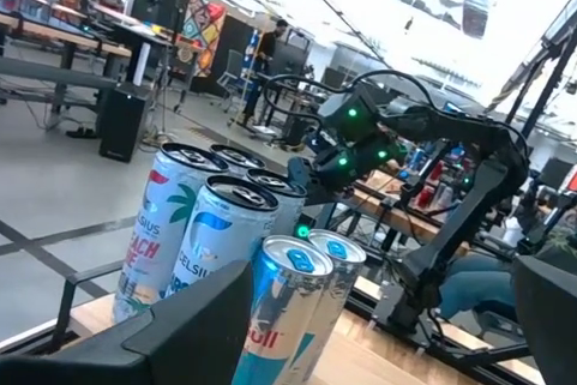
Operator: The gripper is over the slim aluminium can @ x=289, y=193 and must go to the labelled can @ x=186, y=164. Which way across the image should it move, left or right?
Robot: left
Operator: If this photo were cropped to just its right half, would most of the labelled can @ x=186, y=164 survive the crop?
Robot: no
